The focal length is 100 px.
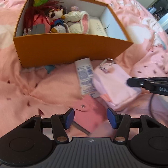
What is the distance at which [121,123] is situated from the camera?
3.09 inches

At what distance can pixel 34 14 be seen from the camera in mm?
206

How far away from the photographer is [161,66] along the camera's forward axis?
11.29 inches

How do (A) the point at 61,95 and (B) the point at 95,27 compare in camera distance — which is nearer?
(A) the point at 61,95

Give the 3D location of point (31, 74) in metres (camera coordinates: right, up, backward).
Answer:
(-0.143, 0.025, -0.241)

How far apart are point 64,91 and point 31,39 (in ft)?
0.496

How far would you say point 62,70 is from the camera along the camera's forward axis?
0.276 m

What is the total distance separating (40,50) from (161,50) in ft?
1.481

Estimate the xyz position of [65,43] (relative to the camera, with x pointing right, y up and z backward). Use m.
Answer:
(-0.039, 0.084, -0.194)

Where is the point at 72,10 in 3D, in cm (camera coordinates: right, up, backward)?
(-4.5, 26.2, -28.2)

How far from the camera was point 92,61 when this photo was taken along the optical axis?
0.988 ft

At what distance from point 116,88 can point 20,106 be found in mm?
198

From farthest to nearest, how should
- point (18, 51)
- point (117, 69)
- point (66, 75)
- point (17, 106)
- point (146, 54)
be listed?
point (146, 54)
point (66, 75)
point (117, 69)
point (18, 51)
point (17, 106)

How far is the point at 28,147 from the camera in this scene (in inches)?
1.80

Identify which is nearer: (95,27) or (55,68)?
(55,68)

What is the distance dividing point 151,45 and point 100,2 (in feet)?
0.911

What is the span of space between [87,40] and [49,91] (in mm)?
155

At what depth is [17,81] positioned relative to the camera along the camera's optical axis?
0.207 metres

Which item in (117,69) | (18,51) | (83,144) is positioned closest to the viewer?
(83,144)

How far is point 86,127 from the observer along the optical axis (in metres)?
0.220

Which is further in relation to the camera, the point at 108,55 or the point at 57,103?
the point at 108,55

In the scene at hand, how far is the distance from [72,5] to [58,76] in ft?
0.889

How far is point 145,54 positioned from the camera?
318 mm
